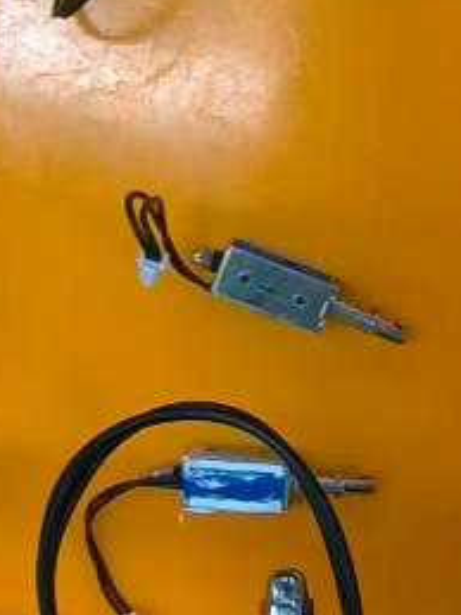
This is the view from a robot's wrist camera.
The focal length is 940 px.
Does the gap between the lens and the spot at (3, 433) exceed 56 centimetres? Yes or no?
no
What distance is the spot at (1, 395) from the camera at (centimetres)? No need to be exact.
27 centimetres
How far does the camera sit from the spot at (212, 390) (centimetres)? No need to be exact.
26 centimetres
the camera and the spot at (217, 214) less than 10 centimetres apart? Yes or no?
no
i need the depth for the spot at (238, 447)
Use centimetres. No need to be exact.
26 centimetres
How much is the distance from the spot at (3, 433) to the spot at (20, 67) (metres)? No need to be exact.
0.10 metres
